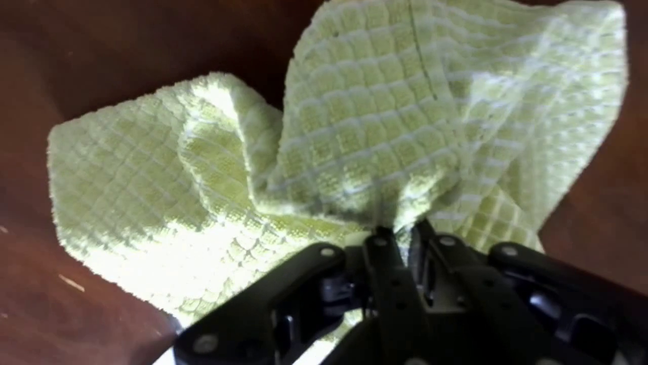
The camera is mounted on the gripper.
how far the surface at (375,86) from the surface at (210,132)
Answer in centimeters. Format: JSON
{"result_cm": 8.9}

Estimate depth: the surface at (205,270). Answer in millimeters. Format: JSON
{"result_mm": 201}

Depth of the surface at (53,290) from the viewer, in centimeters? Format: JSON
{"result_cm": 26.6}

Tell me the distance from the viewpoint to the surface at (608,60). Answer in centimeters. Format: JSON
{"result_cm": 15.7}

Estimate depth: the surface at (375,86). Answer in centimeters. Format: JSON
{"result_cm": 14.4}

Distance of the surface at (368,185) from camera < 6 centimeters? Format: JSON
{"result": false}

